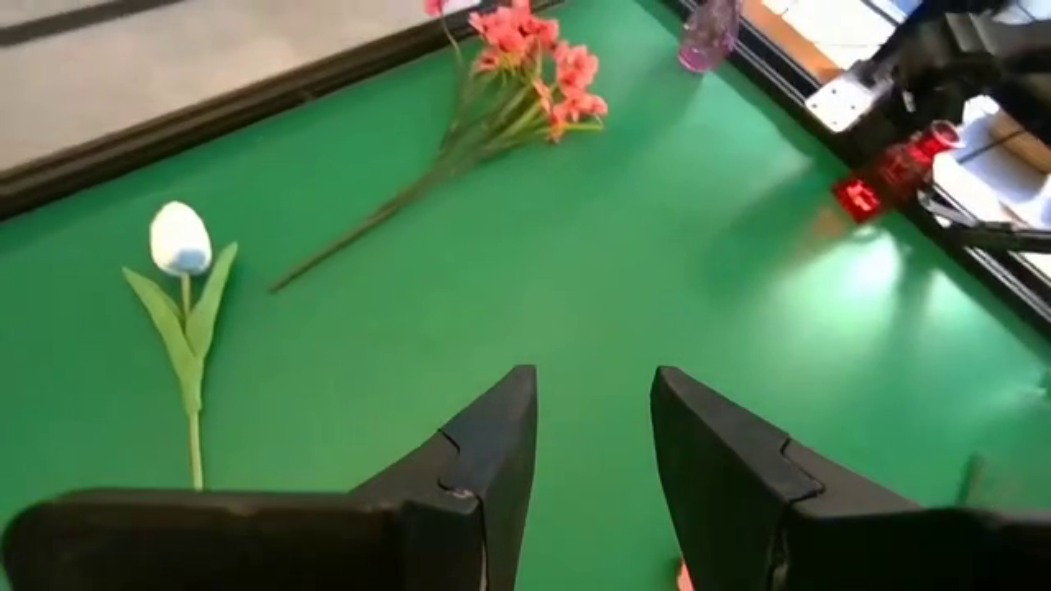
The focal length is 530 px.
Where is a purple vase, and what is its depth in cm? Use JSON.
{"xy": [706, 40], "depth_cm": 58.3}
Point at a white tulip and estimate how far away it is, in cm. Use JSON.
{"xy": [181, 245], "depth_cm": 34.5}
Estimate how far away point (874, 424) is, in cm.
45.9
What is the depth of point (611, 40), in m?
0.60
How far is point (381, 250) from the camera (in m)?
0.40
